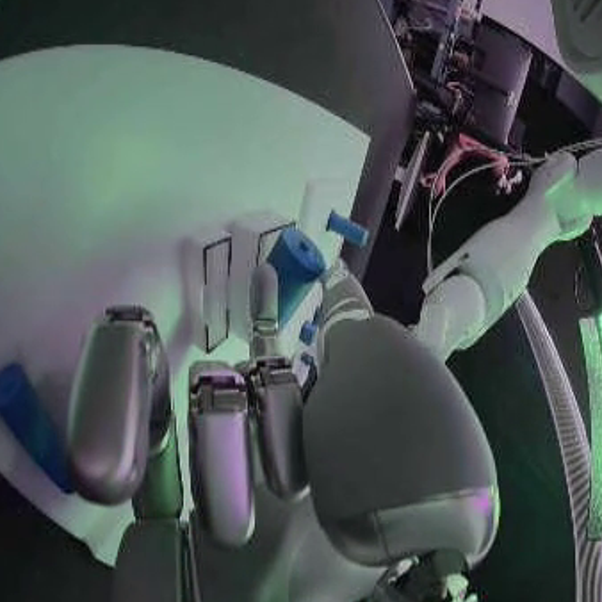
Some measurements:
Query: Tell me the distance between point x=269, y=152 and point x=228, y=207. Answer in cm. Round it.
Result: The actual distance between point x=269, y=152 and point x=228, y=207 is close to 4 cm.
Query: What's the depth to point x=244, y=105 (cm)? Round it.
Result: Point x=244, y=105 sits 11 cm from the camera.
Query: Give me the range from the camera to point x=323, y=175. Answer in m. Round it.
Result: Point x=323, y=175 sits 0.21 m from the camera.
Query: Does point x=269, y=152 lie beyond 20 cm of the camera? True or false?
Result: False.
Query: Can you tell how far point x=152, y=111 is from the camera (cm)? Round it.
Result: From where the picture was taken, point x=152, y=111 is about 7 cm away.
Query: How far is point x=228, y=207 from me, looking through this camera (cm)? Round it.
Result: Point x=228, y=207 sits 13 cm from the camera.
